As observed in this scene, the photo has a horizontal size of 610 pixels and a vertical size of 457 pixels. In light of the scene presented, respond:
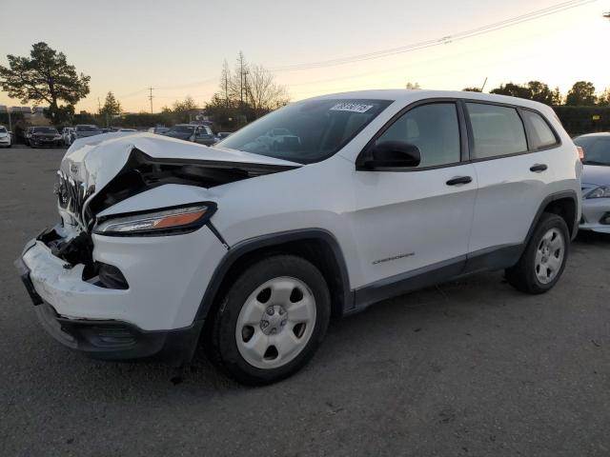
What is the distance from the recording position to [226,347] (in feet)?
8.45

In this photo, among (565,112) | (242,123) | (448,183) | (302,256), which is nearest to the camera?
(302,256)

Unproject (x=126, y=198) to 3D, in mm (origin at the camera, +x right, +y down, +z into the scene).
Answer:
(-922, -155, 2512)

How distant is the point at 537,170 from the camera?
4.16 meters

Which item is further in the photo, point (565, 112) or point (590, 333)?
point (565, 112)

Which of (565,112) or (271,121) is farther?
(565,112)

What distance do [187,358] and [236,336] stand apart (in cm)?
28

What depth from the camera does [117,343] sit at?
243 cm

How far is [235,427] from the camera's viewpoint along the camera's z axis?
247 centimetres

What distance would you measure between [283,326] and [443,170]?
1.63 metres

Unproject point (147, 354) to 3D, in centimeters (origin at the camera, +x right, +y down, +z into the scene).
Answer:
(-78, 63, 242)

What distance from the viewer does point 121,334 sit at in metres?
2.42

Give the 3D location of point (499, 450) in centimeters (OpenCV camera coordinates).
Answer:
(93, 107, 233)

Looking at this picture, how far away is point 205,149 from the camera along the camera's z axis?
2.77m

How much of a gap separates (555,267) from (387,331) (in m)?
1.99

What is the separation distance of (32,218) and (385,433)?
6.94 meters

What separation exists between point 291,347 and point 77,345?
44.9 inches

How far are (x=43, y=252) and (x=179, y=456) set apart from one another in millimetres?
1556

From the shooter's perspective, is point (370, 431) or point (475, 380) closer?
point (370, 431)

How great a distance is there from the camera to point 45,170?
16.5 meters

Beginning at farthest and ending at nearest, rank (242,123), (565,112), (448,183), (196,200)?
(242,123)
(565,112)
(448,183)
(196,200)

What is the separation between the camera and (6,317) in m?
3.74

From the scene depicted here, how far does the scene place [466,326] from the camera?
379cm
